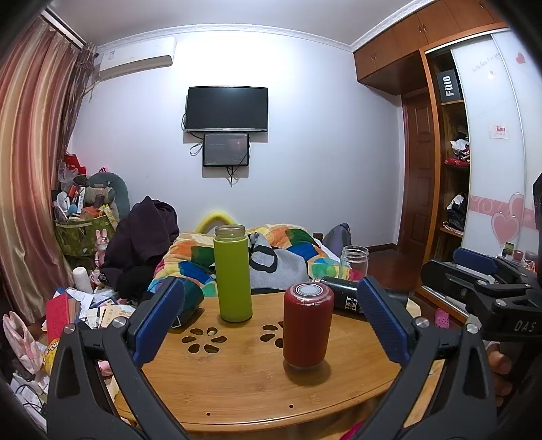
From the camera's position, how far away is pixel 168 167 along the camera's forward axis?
1681mm

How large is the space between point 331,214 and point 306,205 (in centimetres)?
30.6

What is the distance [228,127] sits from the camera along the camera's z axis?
167.2cm

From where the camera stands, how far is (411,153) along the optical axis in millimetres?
2029

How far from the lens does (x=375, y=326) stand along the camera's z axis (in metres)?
0.085

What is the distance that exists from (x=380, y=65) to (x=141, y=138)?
2448mm

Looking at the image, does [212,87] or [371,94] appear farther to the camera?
[371,94]

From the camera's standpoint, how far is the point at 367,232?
7.512 ft

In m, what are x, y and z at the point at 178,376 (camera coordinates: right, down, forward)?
(-0.130, 0.221, 0.208)

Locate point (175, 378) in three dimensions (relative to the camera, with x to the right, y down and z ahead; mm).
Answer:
(-133, 222, 203)

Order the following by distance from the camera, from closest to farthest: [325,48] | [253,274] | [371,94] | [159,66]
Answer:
[253,274] < [159,66] < [325,48] < [371,94]

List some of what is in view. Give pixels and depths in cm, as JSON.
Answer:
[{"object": "tall green bottle", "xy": [233, 273], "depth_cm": 34.8}, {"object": "round wooden table", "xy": [236, 378], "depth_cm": 21.9}, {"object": "red cup", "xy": [307, 325], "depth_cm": 21.2}]

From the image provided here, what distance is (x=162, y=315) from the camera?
0.268 feet

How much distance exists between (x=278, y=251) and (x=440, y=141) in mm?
1422

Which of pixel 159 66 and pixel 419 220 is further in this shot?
pixel 419 220

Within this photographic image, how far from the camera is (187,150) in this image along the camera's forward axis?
1692 mm

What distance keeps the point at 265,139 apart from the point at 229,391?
188.7cm

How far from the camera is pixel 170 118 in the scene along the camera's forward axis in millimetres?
1584
